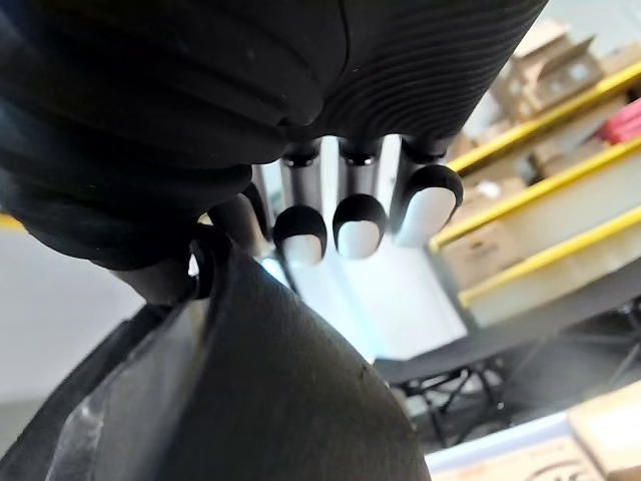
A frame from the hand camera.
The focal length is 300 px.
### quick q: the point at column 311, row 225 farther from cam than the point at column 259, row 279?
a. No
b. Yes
b.

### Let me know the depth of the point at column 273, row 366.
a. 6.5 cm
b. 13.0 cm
a.

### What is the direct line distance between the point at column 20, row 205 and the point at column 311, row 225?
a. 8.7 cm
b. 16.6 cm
a.

